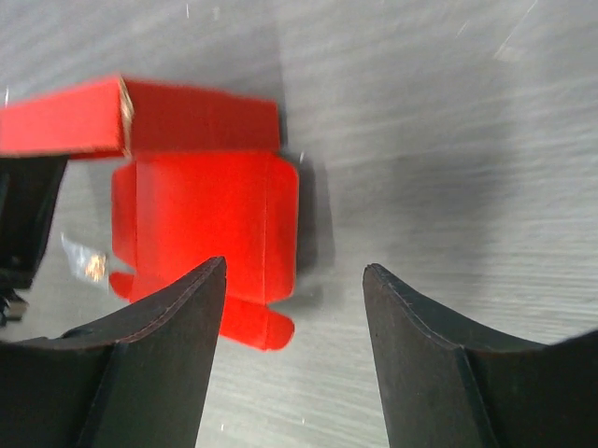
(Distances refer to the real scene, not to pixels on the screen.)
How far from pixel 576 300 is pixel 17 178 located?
261 millimetres

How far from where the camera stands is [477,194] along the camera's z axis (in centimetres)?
14.7

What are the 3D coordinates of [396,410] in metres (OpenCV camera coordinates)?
(0.026, 0.050, 0.098)

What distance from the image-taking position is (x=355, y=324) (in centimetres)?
18.8

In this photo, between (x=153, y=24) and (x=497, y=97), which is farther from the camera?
(x=153, y=24)

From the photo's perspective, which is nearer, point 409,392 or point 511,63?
point 409,392

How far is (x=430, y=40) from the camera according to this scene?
0.144 metres

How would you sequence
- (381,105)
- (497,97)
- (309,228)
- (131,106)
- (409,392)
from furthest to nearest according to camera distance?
1. (309,228)
2. (381,105)
3. (497,97)
4. (131,106)
5. (409,392)

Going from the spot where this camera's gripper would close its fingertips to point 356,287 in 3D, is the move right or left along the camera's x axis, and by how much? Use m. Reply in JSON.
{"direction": "right", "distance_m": 0.031}

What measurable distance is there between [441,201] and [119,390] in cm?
13.5

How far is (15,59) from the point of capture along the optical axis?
11.87 inches

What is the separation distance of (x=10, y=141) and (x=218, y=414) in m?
0.213

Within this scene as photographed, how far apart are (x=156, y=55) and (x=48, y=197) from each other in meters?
0.104

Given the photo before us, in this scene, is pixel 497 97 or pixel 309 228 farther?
pixel 309 228

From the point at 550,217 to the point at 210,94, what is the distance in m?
0.137

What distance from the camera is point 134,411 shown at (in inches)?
2.70

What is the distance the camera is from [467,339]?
2.73 inches

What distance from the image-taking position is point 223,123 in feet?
0.489

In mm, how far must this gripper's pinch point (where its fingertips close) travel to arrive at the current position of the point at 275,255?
33

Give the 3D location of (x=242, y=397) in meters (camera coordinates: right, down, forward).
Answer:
(-0.039, 0.116, 0.244)

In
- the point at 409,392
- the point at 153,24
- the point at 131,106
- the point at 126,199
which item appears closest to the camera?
the point at 409,392

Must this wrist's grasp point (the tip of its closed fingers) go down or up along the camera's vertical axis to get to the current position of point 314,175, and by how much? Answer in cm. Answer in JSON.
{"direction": "up", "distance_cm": 4.2}

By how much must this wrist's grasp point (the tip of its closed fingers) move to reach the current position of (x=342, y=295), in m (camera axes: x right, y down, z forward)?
(0.024, 0.019, 0.039)

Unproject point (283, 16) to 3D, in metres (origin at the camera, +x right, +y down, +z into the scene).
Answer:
(-0.008, -0.099, 0.173)

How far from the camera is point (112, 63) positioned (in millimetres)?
242

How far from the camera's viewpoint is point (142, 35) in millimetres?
223

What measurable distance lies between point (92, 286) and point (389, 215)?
270 mm
